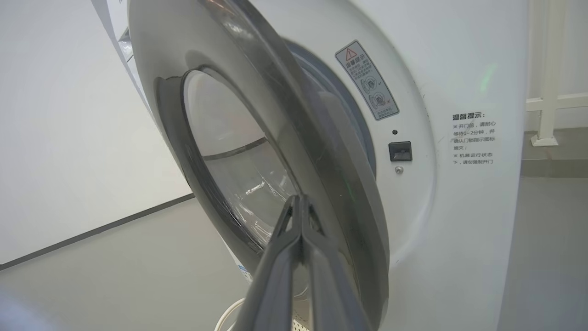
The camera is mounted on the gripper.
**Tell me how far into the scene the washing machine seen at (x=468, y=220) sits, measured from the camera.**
19.5 centimeters, roughly.

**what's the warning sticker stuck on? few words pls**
the front of the washing machine

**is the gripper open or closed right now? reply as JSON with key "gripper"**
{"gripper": "closed"}

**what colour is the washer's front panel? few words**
white

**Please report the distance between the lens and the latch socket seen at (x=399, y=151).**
The camera is 21.9 centimeters from the latch socket seen at (x=399, y=151).

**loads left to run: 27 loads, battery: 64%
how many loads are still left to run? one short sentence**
There are 27 loads left to run.

